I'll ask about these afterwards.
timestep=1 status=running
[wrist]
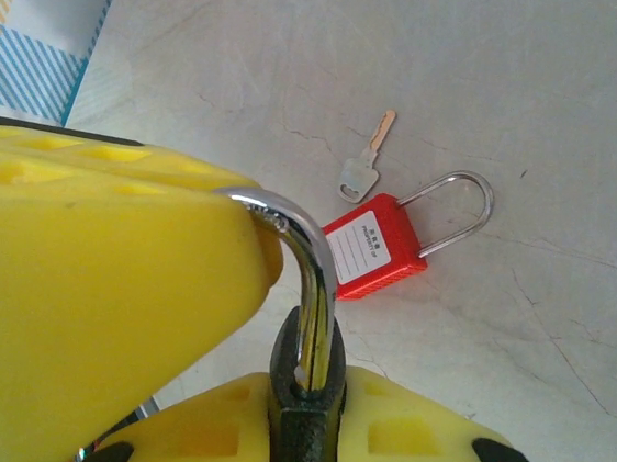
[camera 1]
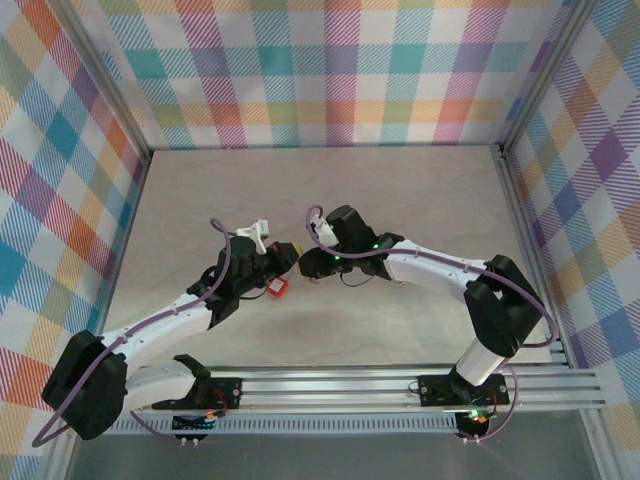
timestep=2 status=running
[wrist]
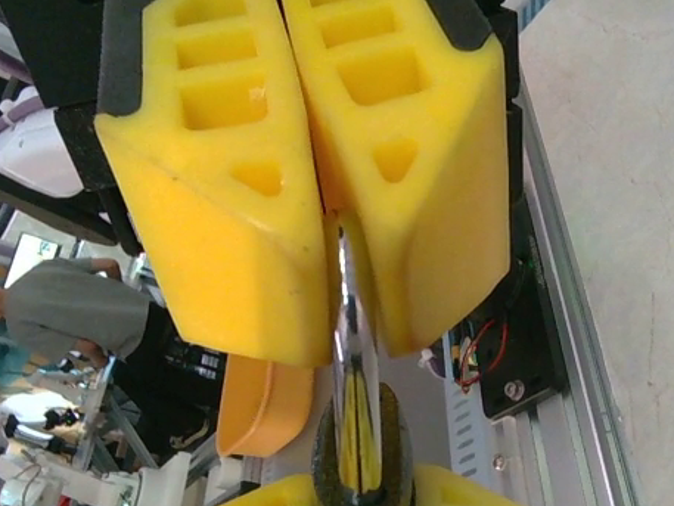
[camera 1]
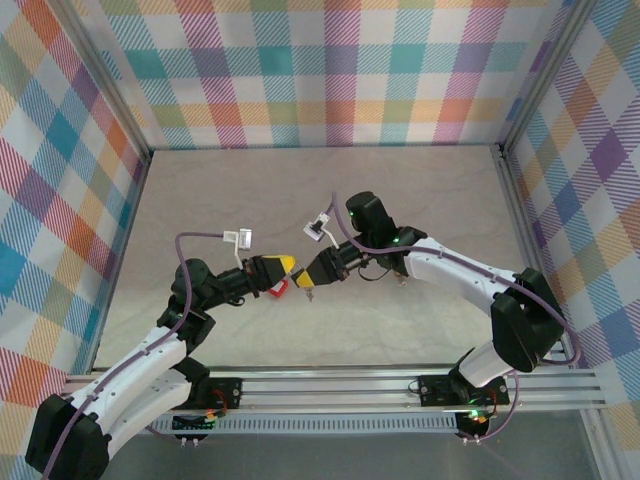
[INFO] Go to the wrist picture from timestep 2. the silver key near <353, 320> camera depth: 5.8 cm
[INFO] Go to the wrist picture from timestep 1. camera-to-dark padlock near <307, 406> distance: 6.8 cm
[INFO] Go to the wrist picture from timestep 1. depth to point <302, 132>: 26.8 cm
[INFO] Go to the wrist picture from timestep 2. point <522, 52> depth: 55.1 cm
